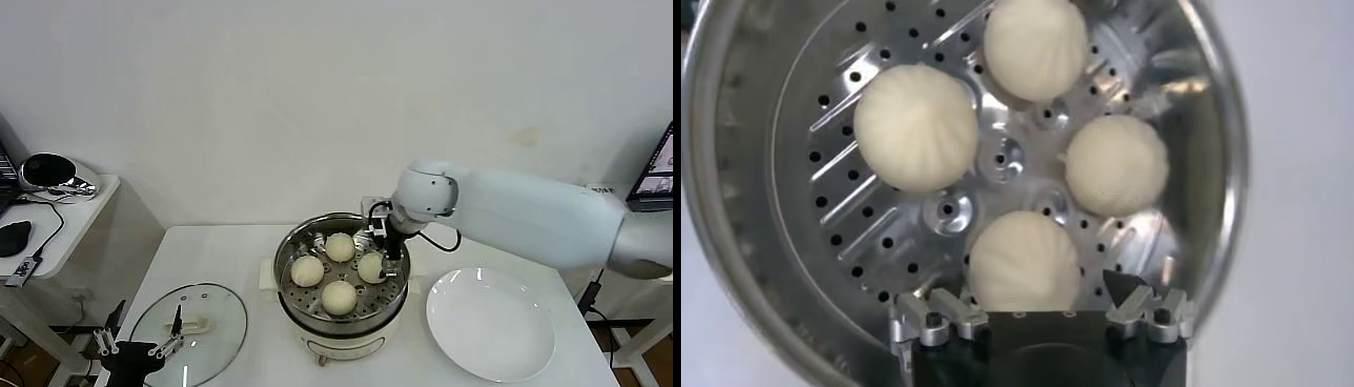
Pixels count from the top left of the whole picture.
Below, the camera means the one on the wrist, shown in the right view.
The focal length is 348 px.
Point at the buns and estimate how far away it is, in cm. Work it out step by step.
Pixel: (915, 126)
Opposite edges: (895, 66), (937, 190)
Span in the image = sqrt((937 - 895)**2 + (190 - 66)**2) = 131 px
Actual span ~ 7.3 cm
Depth = focal length * actual span / span in the image = 348 * 7.3 / 131 = 19.4 cm
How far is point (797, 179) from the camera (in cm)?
20.5
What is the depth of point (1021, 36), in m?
0.210
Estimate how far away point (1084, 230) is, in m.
0.264
